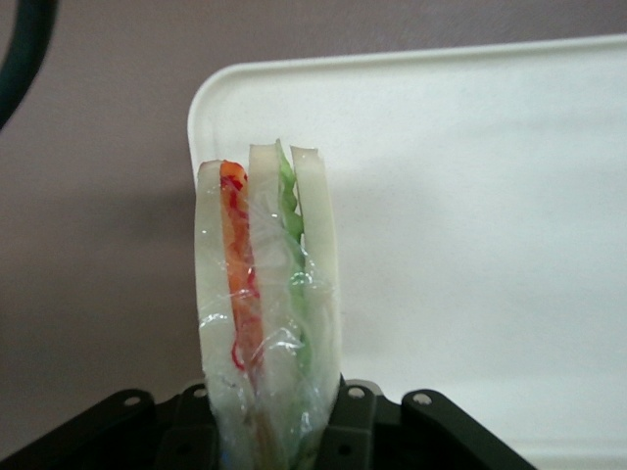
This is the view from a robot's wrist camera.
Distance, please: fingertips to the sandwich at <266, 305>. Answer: 6.4 cm in a straight line.
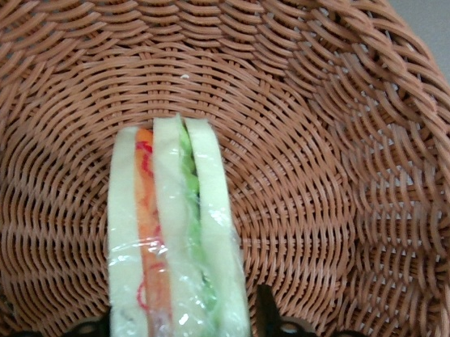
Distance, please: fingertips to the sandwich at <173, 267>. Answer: 6.1 cm in a straight line.
